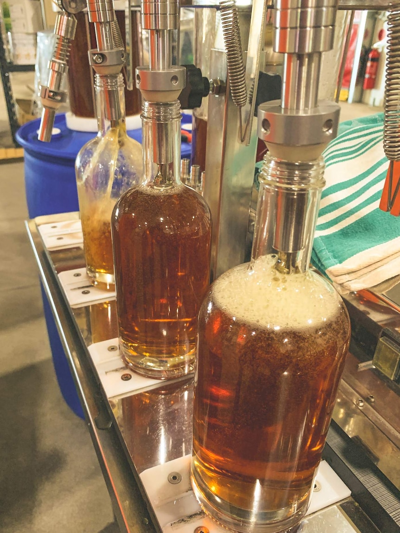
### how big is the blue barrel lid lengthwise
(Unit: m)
0.58 m

